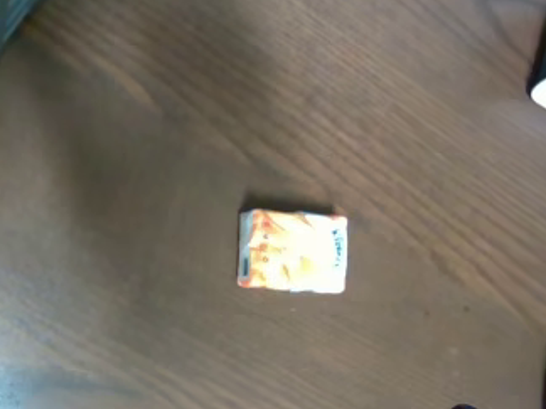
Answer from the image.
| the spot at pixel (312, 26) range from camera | 45.2 centimeters |
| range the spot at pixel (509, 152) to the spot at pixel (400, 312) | 17.9 centimeters |
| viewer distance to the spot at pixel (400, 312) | 44.5 centimeters |
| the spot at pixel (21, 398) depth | 31.5 centimeters |
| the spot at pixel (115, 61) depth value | 37.7 centimeters |
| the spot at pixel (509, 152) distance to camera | 51.7 centimeters |
